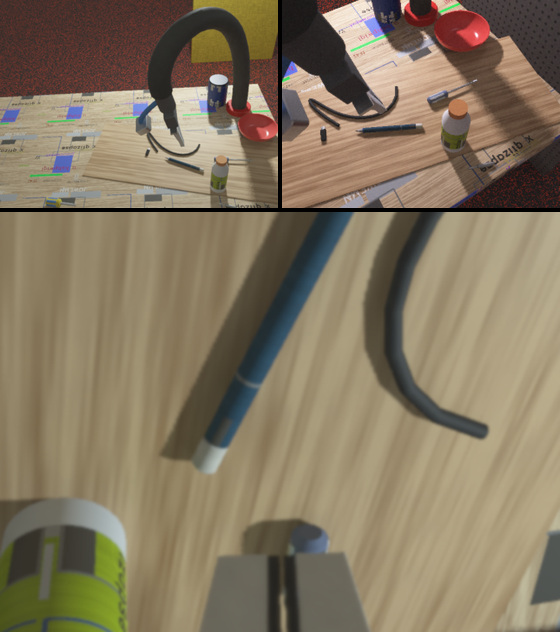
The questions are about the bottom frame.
Comparing the surface at (204,277) with the surface at (406,536), the object at greater depth is the surface at (406,536).
Of the surface at (462,523) and the surface at (280,342), the camera is closer to the surface at (280,342).
From the camera's viewpoint, the farther of the surface at (350,546) and the surface at (287,232) is the surface at (350,546).
The distance of the pen @ (286,307) from the surface at (350,546) is about 13.1 cm.
